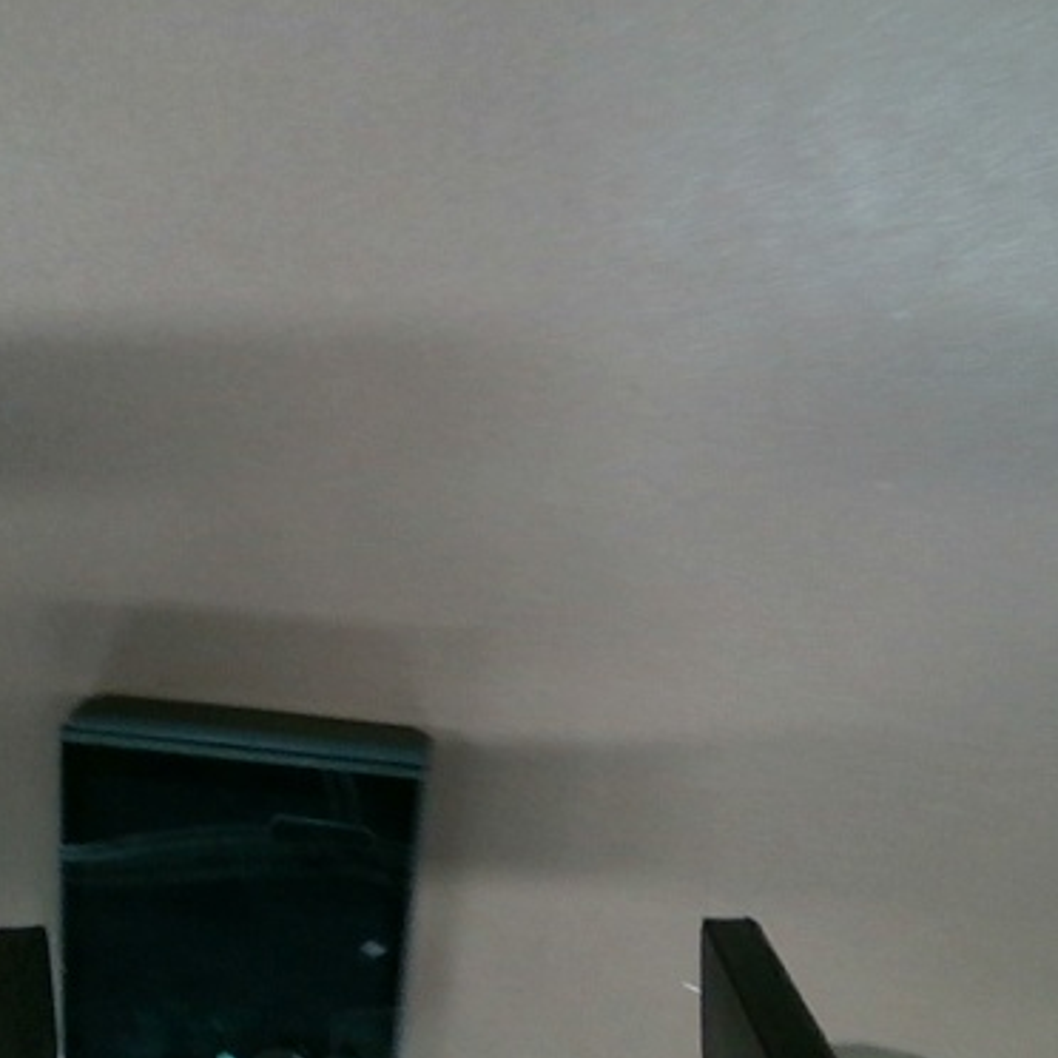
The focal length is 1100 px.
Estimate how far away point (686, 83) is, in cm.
19.0
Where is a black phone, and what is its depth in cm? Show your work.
Location: (237, 843)
Opposite edges: (65, 887), (407, 923)
Size in the image = √((407 − 65)² + (923 − 887)²) = 344 px
True size ≈ 6.6 cm
Depth = focal length × true size ÷ size in the image = 1100 × 6.6 ÷ 344 = 21.1 cm
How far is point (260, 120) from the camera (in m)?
0.195
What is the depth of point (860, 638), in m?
0.210
